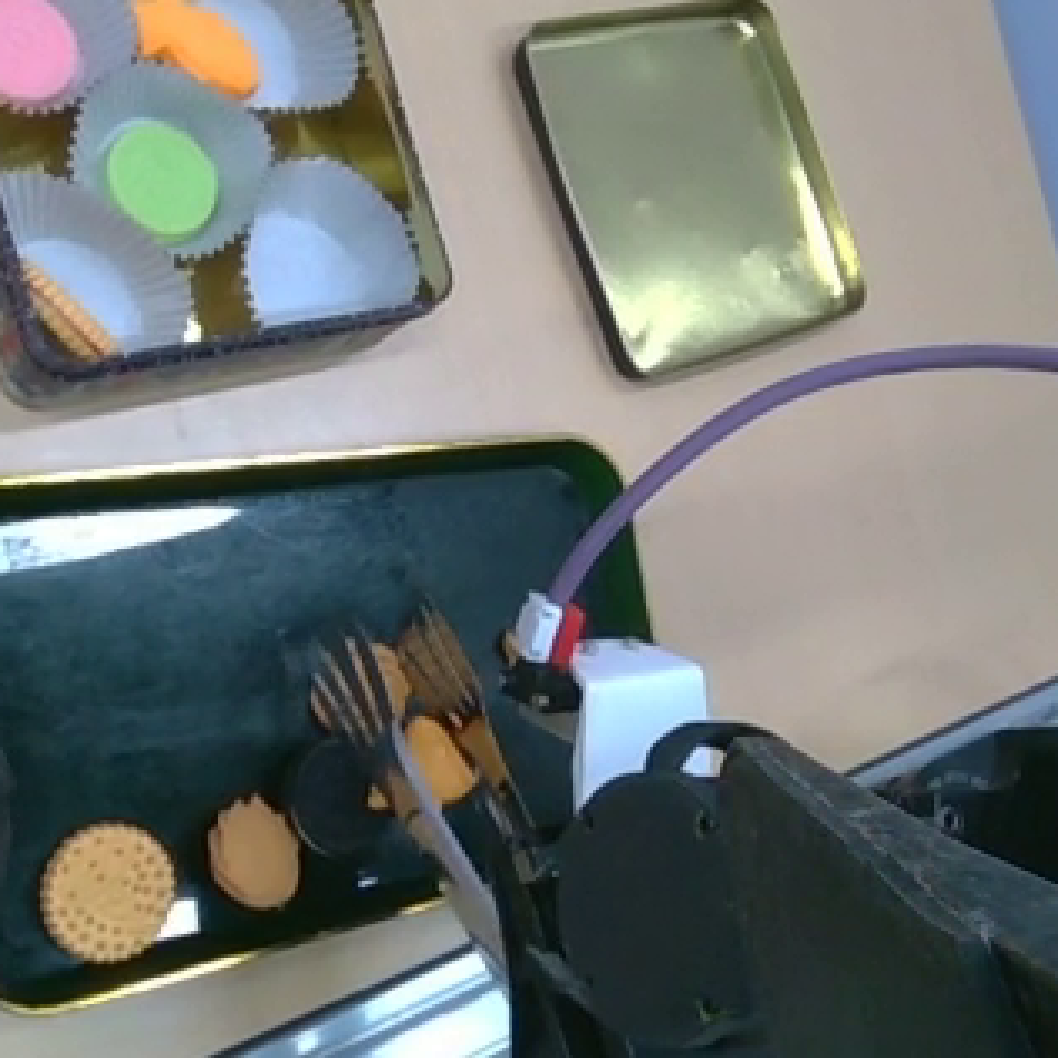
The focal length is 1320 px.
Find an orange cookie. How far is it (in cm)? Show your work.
Position in the image: (112, 872)
Edges: (107, 825), (107, 962)
Size in pixels = 962 - 825 = 137 px
Physical size ~ 4.8 cm
Depth = focal length * physical size / size in pixels = 1320 * 4.8 / 137 = 46.2 cm
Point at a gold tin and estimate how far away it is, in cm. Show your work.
Position in the image: (667, 118)
Edges: (634, 10), (748, 346)
Size in pixels = sqrt((748 - 634)**2 + (346 - 10)**2) = 355 px
Physical size ~ 17.5 cm
Depth = focal length * physical size / size in pixels = 1320 * 17.5 / 355 = 65.1 cm
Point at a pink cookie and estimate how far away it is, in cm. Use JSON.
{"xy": [15, 35], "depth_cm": 47.4}
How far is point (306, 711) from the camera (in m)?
0.517
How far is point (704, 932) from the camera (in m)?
0.273
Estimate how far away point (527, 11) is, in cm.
61.7
